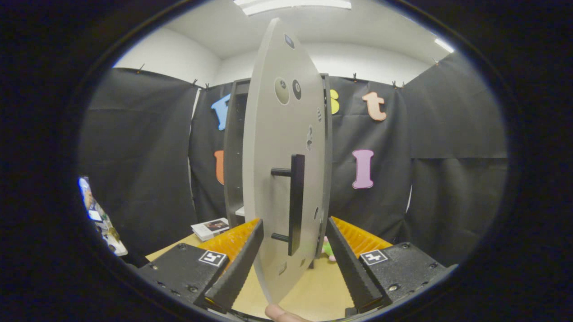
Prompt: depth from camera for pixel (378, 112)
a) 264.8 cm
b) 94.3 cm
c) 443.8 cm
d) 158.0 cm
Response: b)

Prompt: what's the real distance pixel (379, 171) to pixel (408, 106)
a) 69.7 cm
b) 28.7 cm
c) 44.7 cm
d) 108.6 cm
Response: a)

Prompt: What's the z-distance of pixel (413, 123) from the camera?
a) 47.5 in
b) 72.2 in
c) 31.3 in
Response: c)

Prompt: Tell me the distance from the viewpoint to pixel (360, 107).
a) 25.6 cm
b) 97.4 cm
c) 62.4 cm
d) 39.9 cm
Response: b)

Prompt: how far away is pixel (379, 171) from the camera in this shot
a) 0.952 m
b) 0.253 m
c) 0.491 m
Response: a)

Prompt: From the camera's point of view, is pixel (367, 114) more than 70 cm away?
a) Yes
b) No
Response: a)

